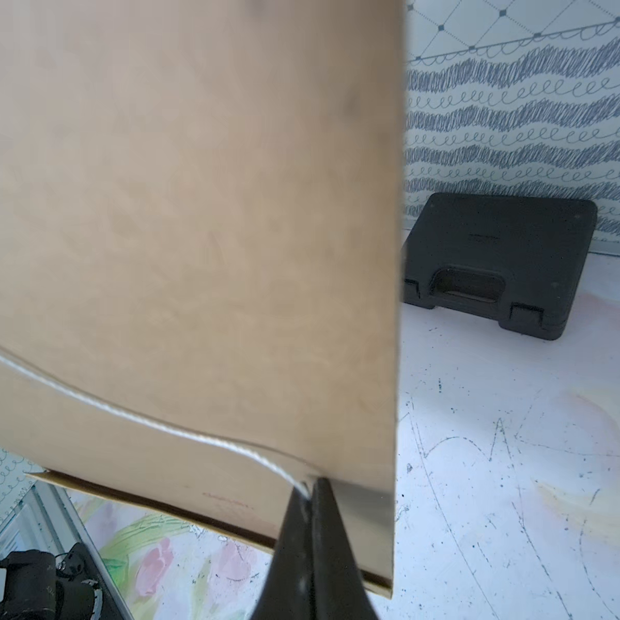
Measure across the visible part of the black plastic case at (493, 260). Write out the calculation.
True size ≈ 18.3 cm
Endpoints: (479, 315), (510, 195)
Size in pixels = sqrt((510 - 479)^2 + (315 - 195)^2) = 124 px
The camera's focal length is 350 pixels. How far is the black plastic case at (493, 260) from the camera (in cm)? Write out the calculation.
Distance = focal length * true size / size in pixels = 350 * 18.3 / 124 = 51.7 cm
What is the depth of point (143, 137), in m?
0.042
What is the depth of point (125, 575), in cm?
50.6
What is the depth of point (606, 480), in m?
0.352
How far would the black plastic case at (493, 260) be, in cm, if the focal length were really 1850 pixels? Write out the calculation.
Distance = focal length * true size / size in pixels = 1850 * 18.3 / 124 = 273.0 cm
